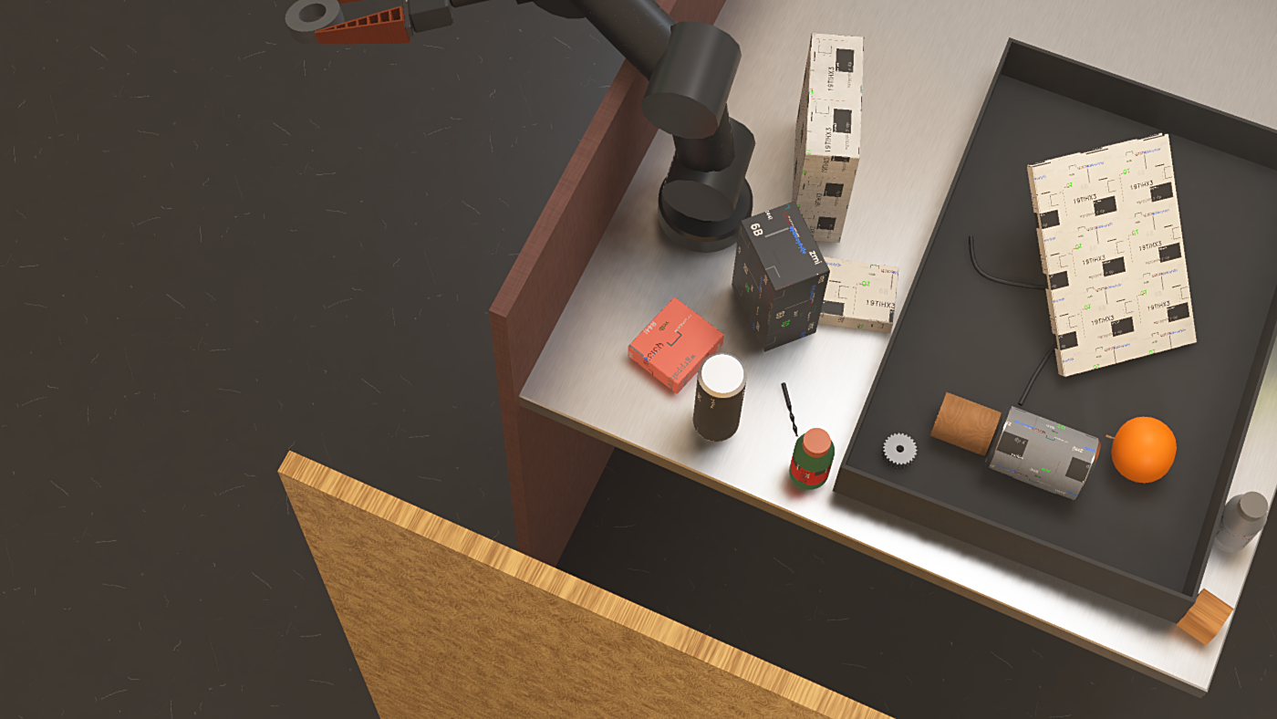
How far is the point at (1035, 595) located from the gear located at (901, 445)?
0.7 feet
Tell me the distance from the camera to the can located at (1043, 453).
7.1 feet
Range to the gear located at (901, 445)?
7.3 feet
